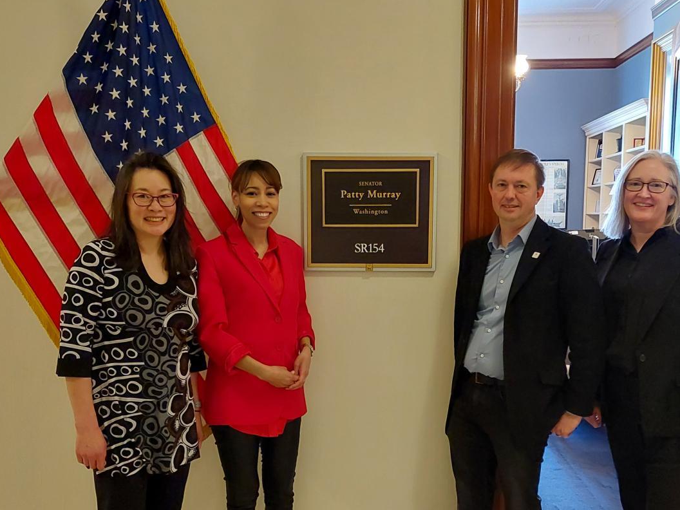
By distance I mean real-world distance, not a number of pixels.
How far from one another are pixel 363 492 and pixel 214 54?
5.69ft

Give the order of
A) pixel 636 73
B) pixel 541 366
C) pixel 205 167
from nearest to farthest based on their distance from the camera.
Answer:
pixel 541 366 < pixel 205 167 < pixel 636 73

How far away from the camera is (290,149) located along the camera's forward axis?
243 centimetres

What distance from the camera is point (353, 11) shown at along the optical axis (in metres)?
2.40

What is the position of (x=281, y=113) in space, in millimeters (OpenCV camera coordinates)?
(-213, -515, 2430)

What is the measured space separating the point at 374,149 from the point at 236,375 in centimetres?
96

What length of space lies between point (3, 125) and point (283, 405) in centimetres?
148

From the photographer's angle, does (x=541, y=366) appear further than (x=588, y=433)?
No

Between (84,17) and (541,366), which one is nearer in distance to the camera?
(541,366)

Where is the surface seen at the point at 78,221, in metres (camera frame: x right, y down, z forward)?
(-0.86, -0.11, 2.20)

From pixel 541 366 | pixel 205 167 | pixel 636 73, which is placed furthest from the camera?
pixel 636 73

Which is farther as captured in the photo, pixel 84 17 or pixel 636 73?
pixel 636 73

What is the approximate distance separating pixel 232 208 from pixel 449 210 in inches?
31.2

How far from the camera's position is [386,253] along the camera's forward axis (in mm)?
2406

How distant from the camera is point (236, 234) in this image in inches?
83.7

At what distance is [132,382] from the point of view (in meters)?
1.86

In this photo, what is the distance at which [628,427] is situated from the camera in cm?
199

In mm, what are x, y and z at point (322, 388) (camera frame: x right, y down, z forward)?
(-64, 512, 2449)

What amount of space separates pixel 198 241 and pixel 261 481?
3.00ft

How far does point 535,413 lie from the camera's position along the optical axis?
197 cm

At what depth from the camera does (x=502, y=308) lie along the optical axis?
205cm

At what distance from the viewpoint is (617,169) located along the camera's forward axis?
6.64m

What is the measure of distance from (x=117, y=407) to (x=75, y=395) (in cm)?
11
